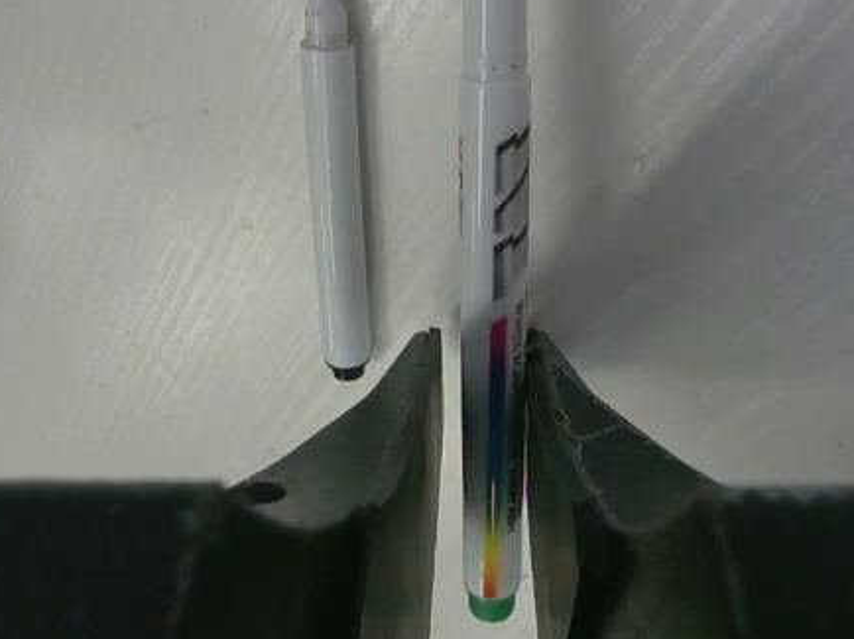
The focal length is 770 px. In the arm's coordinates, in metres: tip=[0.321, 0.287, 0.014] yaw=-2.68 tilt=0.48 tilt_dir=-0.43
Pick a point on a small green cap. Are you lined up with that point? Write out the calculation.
Small green cap: pixel (488, 610)
Where the gripper would land: (488, 329)
Offset right in the picture: about 0.010 m
Offset up in the picture: about -0.040 m
Picture right, in the arm's axes = (cos(yaw), sin(yaw)) = (cos(-2.68), sin(-2.68)) = (-0.895, -0.445)
Picture up, in the arm's axes = (-sin(yaw), cos(yaw)) = (0.445, -0.895)
Move = offset right * picture right + offset up * picture up = 0.010 * (-0.895, -0.445) + (-0.040) * (0.445, -0.895) = (-0.027, 0.031) m
Target = tip + move = (0.321, 0.287) + (-0.027, 0.031) = (0.294, 0.318) m
Length of the move = sqrt((-0.027)^2 + 0.031^2) = 0.041 m
Lined up (within 0.02 m)? 0.041 >= 0.02, so no
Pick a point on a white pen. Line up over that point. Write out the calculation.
White pen: pixel (327, 59)
Where the gripper would land: (488, 329)
Offset right in the picture: about -0.026 m
Offset up in the picture: about 0.054 m
Picture right, in the arm's axes = (cos(yaw), sin(yaw)) = (cos(-2.68), sin(-2.68)) = (-0.895, -0.445)
Picture up, in the arm's axes = (-sin(yaw), cos(yaw)) = (0.445, -0.895)
Move = offset right * picture right + offset up * picture up = -0.026 * (-0.895, -0.445) + 0.054 * (0.445, -0.895) = (0.047, -0.037) m
Target = tip + move = (0.321, 0.287) + (0.047, -0.037) = (0.368, 0.250) m
Length of the move = sqrt(0.047^2 + (-0.037)^2) = 0.060 m
Lined up to begin with (within 0.02 m)? 0.060 >= 0.02, so no
